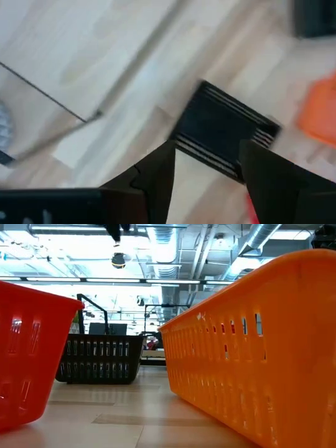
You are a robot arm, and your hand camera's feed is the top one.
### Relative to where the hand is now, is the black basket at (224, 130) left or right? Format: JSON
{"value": "right"}

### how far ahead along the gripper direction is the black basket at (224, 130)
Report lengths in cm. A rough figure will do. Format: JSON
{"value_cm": 21}

